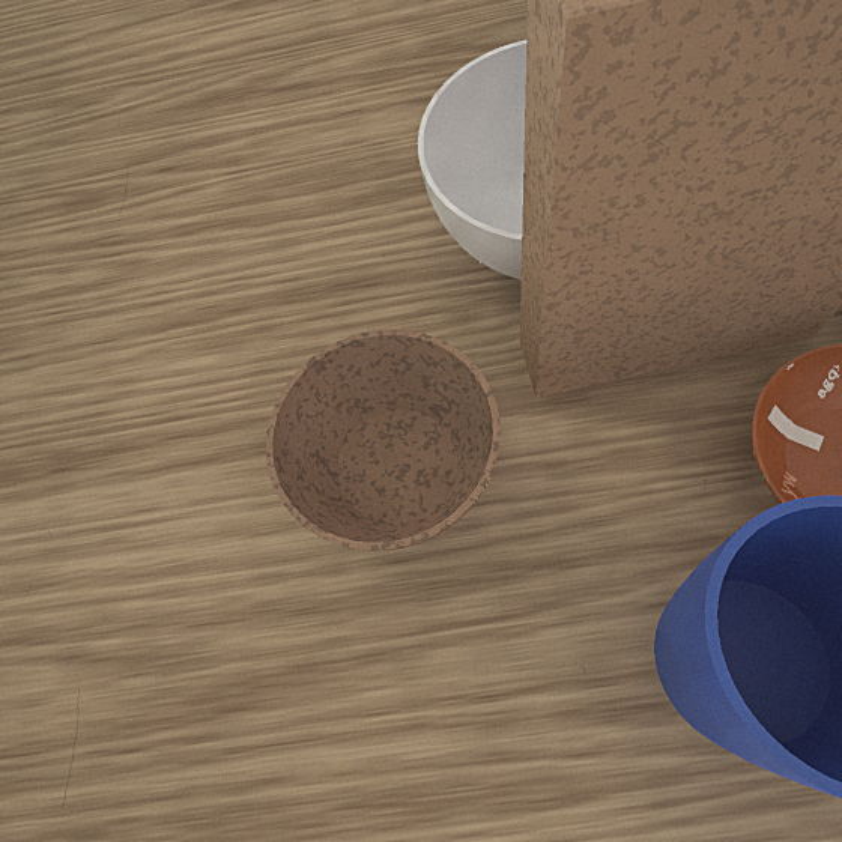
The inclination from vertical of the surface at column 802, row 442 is 90°.
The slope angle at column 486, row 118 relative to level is 70°.
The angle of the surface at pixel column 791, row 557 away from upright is 4°.
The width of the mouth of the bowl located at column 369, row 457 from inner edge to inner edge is 9.1 cm.
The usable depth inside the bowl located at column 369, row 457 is 4.0 cm.
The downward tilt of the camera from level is 65°.
